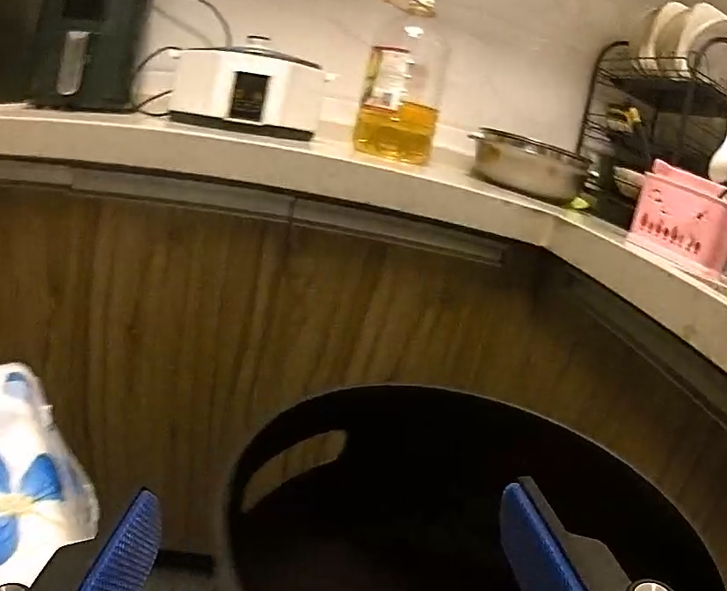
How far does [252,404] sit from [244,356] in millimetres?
78

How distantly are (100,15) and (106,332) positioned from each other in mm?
605

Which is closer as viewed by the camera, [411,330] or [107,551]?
[107,551]

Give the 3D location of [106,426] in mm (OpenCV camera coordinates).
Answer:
(-384, 189, 720)

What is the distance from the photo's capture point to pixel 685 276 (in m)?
0.487

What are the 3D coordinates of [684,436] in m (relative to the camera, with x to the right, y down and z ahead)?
(0.298, 0.121, 0.417)

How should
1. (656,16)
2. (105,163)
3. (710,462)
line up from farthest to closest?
(656,16) > (105,163) > (710,462)

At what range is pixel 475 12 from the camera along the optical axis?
3.685 feet

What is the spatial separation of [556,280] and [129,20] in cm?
87.4

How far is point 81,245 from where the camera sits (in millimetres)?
632

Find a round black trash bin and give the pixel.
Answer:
[250,496]

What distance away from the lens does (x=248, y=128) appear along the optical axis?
0.842m

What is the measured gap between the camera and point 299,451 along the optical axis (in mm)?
289

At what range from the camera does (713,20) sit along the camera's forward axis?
0.794 meters

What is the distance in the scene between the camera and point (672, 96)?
1.040 m

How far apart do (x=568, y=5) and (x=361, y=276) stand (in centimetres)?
98.2

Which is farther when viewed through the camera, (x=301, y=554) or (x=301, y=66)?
(x=301, y=66)

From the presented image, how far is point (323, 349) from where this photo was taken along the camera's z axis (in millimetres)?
733
